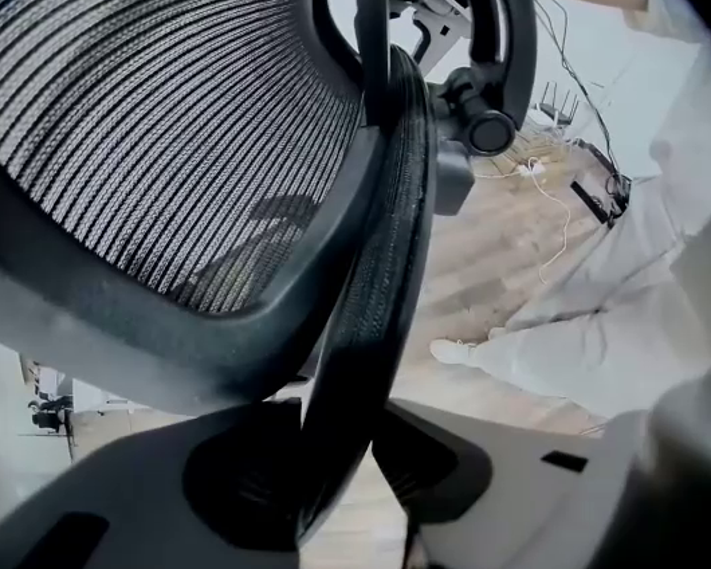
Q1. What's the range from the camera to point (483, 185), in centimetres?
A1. I'd estimate 118.4 cm.

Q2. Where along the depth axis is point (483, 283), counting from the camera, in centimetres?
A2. It's roughly 95.8 cm from the lens.

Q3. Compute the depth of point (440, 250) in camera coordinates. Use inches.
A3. 41.9 in from the camera.

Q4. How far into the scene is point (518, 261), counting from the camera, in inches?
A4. Close to 38.0 in.

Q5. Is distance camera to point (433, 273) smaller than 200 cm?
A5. yes

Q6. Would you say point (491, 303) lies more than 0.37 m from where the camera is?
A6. yes

